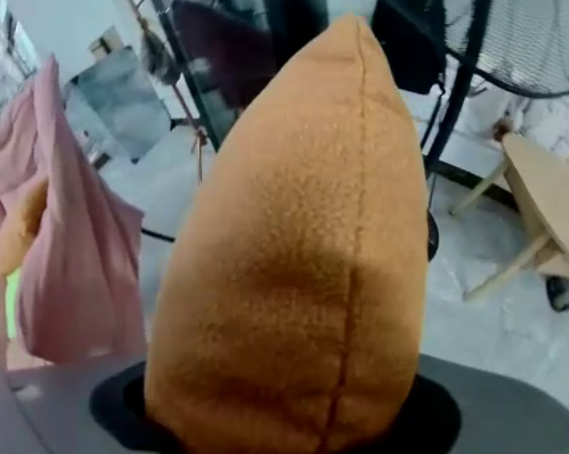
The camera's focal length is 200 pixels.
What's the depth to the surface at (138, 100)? 113.7 cm from the camera.
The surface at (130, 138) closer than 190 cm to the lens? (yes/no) yes
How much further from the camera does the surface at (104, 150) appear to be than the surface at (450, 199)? Approximately 40.5 cm.
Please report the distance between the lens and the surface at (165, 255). Roughly 83.1 cm from the viewpoint.
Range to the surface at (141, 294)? The camera is 73.5 cm from the surface at (141, 294).
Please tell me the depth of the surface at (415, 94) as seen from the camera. Maybe 72.7 cm.
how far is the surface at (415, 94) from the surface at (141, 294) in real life Best guess: 150.7 cm.
